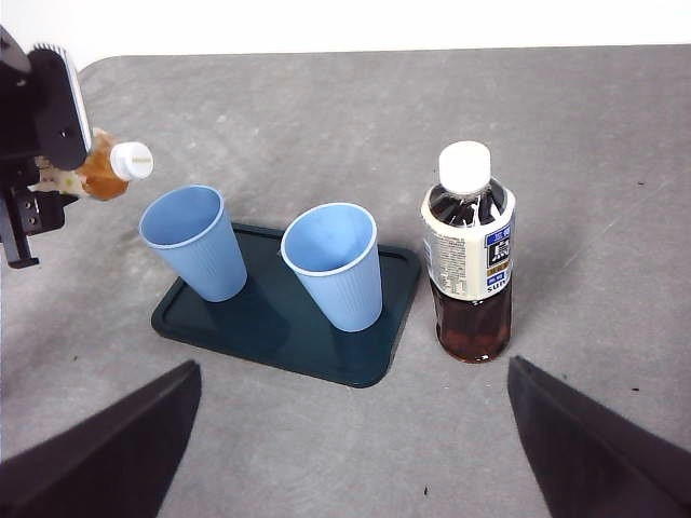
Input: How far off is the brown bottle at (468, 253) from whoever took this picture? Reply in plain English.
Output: Relative to the camera, the brown bottle at (468, 253) sits at a depth of 12.5 inches.
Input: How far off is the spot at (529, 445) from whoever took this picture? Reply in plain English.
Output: Relative to the camera, the spot at (529, 445) sits at a depth of 4.3 inches.
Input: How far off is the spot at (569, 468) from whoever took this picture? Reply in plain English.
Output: Relative to the camera, the spot at (569, 468) sits at a depth of 3.7 inches.
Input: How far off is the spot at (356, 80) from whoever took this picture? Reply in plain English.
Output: Relative to the camera, the spot at (356, 80) sits at a depth of 30.0 inches.
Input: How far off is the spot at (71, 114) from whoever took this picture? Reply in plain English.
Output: Relative to the camera, the spot at (71, 114) sits at a depth of 11.0 inches.
